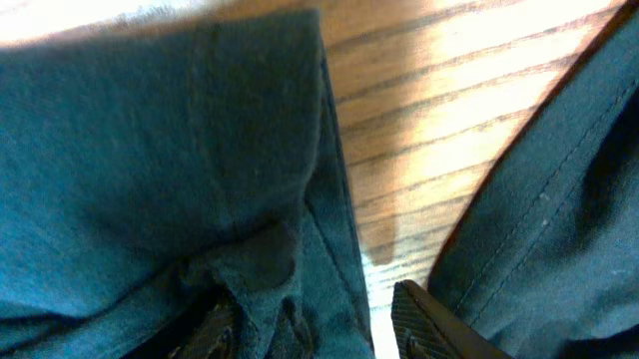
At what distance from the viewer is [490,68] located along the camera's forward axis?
0.263ft

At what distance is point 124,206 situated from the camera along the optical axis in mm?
84

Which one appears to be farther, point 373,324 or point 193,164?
point 373,324

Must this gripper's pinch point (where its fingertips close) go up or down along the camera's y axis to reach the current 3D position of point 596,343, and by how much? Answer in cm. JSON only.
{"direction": "down", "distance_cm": 2.6}

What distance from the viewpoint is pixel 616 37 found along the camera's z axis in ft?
0.249

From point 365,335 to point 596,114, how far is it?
3.78 inches

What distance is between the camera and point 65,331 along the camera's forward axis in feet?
0.320

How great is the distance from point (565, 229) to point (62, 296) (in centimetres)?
14.1

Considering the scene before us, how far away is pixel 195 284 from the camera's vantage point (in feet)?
0.298

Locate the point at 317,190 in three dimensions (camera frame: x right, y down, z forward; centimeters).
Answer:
(0.0, 0.3, 8.9)

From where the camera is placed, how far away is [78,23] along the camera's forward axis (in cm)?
6.7

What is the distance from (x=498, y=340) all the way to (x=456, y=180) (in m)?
0.058

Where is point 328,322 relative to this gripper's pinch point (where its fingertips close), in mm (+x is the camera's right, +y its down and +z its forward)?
(4, 13, 13)

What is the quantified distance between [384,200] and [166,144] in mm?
60

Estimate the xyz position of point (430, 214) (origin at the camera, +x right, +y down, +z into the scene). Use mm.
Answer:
(35, 11, 98)

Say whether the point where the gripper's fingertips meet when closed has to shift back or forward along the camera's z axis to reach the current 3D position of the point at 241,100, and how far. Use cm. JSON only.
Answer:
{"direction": "back", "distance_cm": 1.8}

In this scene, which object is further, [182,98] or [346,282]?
[346,282]

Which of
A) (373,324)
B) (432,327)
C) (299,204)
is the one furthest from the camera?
(373,324)

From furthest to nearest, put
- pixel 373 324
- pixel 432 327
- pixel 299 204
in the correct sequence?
pixel 373 324 > pixel 299 204 > pixel 432 327

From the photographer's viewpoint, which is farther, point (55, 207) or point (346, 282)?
point (346, 282)

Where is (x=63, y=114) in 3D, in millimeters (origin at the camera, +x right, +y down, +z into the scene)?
(-58, -15, 73)

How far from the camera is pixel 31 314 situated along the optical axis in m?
0.096

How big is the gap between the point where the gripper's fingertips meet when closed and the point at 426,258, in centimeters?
3.9

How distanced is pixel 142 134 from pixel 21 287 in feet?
0.194

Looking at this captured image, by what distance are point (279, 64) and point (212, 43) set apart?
0.015 m

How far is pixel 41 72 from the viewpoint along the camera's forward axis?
0.228ft

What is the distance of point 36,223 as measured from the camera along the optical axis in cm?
8.3
